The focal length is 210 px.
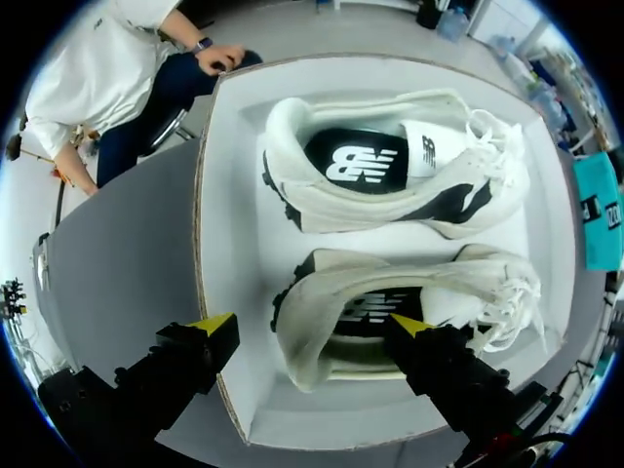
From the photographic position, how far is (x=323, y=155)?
15.2cm

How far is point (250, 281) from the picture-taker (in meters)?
0.17

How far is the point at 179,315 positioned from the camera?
21.2 cm

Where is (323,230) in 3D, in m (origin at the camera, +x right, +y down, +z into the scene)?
(0.009, -0.008, 0.186)

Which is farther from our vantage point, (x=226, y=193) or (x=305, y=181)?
(x=226, y=193)

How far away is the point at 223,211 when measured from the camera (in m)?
0.14

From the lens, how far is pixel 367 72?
0.381 feet

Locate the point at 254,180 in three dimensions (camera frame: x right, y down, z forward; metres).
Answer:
(-0.060, -0.060, 0.200)

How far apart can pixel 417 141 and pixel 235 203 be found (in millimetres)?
147

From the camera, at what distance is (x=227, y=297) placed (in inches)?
5.38

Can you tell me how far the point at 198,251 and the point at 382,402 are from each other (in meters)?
0.19

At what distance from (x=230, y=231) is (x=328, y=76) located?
0.14 meters

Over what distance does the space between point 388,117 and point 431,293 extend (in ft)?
0.41

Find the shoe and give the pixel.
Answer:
[419, 312]

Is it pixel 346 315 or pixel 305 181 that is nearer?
pixel 305 181

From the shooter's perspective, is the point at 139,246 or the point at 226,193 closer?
the point at 226,193

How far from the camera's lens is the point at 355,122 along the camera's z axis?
0.13 m

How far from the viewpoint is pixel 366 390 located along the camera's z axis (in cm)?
15.7
